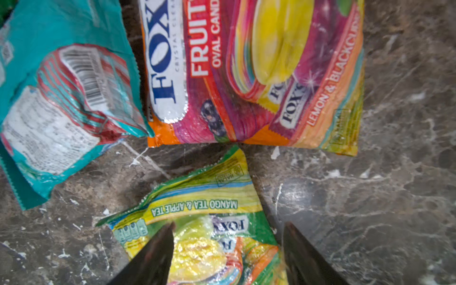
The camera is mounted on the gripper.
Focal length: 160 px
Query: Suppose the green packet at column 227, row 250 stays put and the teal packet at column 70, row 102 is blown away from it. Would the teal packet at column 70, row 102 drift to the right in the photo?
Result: no
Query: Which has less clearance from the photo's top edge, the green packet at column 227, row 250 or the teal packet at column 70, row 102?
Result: the teal packet
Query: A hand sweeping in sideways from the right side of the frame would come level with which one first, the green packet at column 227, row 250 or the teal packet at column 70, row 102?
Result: the green packet
